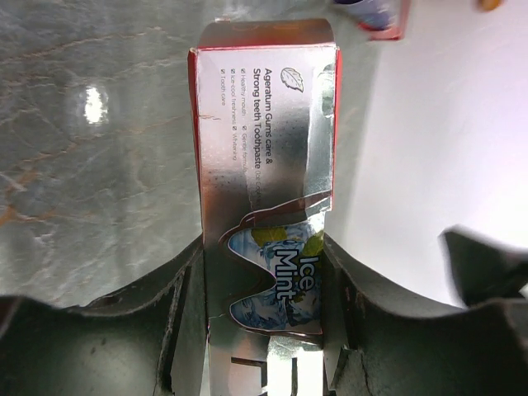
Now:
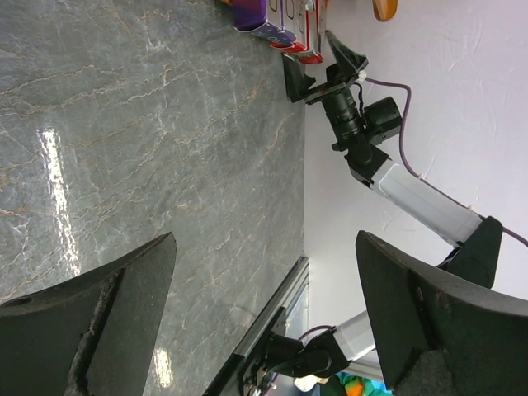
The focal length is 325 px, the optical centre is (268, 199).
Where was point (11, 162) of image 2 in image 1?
[41, 152]
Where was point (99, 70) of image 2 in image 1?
[165, 35]
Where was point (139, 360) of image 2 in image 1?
on the gripper
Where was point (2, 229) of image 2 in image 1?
[20, 240]
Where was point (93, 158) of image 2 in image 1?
[144, 150]
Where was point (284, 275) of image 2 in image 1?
hidden
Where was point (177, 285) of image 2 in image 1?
hidden
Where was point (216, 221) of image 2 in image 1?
hidden
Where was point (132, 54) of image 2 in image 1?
[207, 18]
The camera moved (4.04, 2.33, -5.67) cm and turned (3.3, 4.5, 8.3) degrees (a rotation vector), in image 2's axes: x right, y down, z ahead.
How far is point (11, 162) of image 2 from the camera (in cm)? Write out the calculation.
Same point in image 1: (41, 152)
Lens distortion: small
With the camera's turn undone = (41, 152) rotated by (-3.3, -4.5, -8.3) degrees = (-2, 206)
Parallax in y = 206 - 162 = 44 px
Pixels from centre = 206 - 199 = 7 px
Depth = (focal length · move down - pixels from centre · move ahead) / parallax = (325 · 2.33 - 7 · (-5.67)) / 44 = (757.25 - (-39.69)) / 44 = 796.94 / 44 = 18.1 cm
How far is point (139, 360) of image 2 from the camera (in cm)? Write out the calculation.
Same point in image 1: it moves with the camera, so can't triangulate
Estimated depth ≈ 10.7 cm
